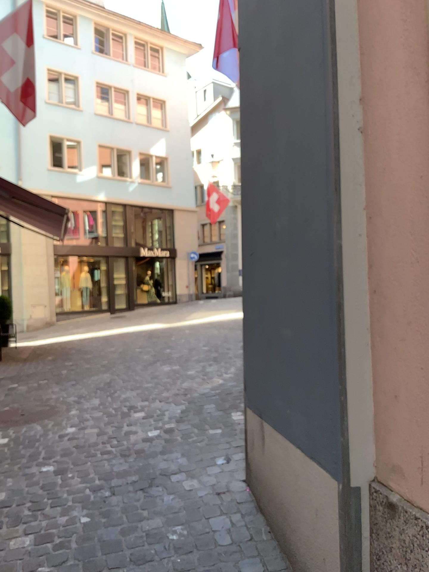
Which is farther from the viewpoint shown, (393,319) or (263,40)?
(263,40)

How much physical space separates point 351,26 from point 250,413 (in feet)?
5.89

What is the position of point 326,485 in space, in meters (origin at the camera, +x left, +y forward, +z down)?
(-0.38, 1.65, 0.68)

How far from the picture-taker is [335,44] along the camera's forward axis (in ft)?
5.14

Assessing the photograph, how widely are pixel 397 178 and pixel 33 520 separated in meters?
2.29

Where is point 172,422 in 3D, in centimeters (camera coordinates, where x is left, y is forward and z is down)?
(33, 367, 105)

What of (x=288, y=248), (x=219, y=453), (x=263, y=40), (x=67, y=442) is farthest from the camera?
(x=67, y=442)

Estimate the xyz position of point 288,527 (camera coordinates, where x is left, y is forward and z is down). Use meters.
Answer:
(-0.30, 1.99, 1.00)

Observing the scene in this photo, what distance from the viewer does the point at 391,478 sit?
1.45m

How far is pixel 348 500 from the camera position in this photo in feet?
5.06

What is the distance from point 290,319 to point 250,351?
1.91 ft

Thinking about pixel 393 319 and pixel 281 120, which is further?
pixel 281 120

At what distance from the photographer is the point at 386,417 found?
1474 millimetres

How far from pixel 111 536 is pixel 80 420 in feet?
5.91

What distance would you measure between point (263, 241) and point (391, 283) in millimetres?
858

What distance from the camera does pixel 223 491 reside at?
8.33 ft

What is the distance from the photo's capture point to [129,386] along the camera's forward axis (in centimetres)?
489

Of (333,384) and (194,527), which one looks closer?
(333,384)

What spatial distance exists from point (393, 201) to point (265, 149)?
87 cm

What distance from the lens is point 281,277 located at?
200 centimetres

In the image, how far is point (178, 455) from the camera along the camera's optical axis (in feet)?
9.88

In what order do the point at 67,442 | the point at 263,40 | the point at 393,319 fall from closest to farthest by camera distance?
the point at 393,319 < the point at 263,40 < the point at 67,442

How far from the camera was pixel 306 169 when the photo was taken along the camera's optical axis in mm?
1740
